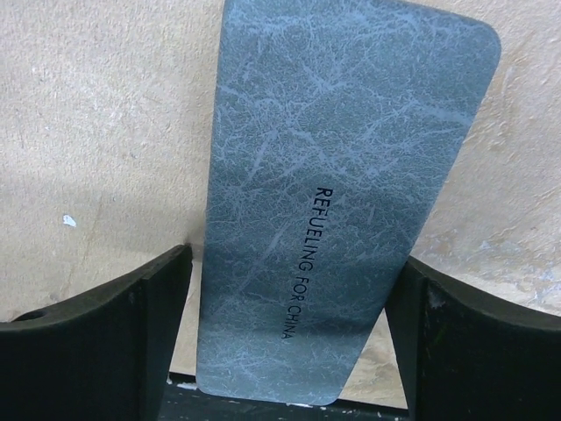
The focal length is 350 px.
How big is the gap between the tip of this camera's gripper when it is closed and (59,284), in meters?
0.109

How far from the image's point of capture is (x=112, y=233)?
146mm

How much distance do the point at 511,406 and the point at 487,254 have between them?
0.331ft

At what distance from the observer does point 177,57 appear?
0.358ft

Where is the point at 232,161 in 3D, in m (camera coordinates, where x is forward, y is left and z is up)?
(0.098, 0.015, 0.015)

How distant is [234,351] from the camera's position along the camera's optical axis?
0.449ft

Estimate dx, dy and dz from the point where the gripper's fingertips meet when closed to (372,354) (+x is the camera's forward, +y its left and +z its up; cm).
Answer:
(4.2, -5.0, -6.2)

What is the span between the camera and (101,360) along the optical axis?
78 millimetres

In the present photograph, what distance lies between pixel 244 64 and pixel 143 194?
0.075 meters

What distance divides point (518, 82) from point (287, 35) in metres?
0.083

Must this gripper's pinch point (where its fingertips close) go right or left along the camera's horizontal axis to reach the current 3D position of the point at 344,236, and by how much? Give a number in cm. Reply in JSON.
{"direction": "right", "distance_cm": 2.0}

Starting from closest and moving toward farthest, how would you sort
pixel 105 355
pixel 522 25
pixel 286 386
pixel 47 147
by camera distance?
pixel 105 355 → pixel 522 25 → pixel 47 147 → pixel 286 386

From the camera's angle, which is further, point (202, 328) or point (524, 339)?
point (202, 328)

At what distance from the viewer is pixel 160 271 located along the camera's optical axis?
11.4 centimetres

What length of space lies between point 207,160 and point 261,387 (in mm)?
99

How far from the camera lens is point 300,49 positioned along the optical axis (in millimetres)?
84

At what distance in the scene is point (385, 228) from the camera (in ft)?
0.359

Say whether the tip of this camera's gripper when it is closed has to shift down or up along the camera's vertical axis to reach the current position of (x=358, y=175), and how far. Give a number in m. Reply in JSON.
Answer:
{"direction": "up", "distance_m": 0.027}

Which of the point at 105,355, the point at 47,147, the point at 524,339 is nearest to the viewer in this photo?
the point at 524,339

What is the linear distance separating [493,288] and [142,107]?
0.565ft

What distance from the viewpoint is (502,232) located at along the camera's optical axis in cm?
14.7

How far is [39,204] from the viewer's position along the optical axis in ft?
0.453

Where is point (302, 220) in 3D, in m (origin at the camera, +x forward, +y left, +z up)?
(0.107, -0.005, -0.002)

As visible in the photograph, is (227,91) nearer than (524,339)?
No

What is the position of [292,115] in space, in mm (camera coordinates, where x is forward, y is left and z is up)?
(91, -2, 26)

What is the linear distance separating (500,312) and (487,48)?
6.3 cm

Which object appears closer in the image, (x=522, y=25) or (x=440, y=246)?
(x=522, y=25)
